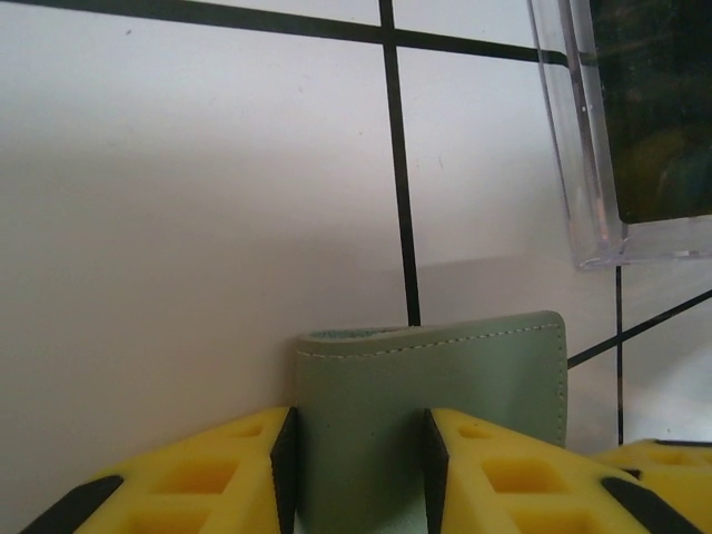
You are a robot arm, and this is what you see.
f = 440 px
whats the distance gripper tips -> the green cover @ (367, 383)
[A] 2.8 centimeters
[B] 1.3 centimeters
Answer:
B
